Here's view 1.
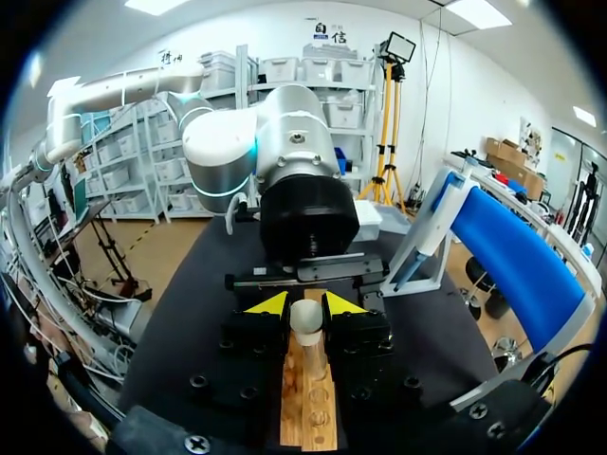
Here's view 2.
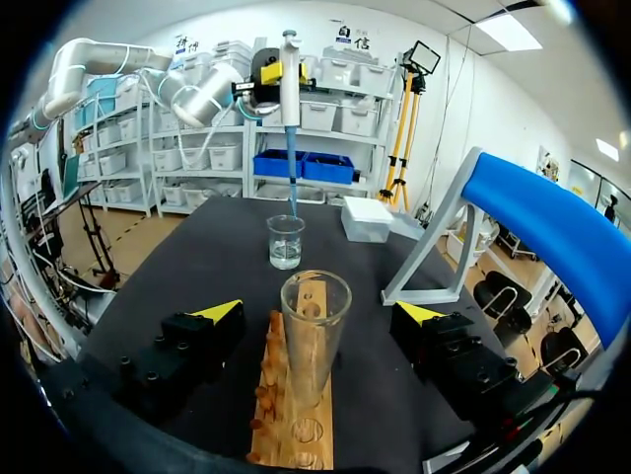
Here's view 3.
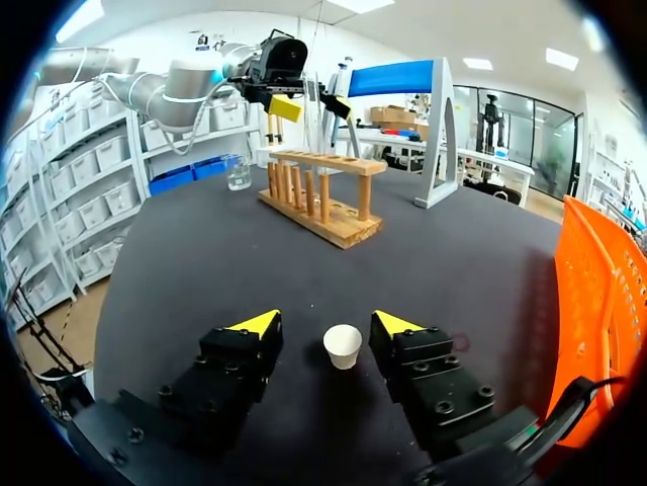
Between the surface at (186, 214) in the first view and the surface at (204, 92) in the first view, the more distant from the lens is the surface at (186, 214) in the first view.
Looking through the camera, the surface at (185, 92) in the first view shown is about 39 cm away.
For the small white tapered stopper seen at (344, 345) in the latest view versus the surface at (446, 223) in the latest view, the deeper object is the surface at (446, 223) in the latest view.
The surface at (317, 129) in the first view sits 21 cm from the camera.
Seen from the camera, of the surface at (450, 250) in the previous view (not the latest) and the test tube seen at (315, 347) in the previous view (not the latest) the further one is the surface at (450, 250) in the previous view (not the latest).
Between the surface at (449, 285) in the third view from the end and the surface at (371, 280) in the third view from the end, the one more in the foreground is the surface at (371, 280) in the third view from the end.
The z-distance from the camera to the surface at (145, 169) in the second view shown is 177 cm.
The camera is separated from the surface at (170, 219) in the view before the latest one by 188 cm.
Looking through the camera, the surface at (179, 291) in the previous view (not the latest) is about 28 cm away.
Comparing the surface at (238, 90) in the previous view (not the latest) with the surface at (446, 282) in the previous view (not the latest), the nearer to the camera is the surface at (238, 90) in the previous view (not the latest).
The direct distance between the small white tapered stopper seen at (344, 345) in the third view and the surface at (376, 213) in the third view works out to 24 cm.
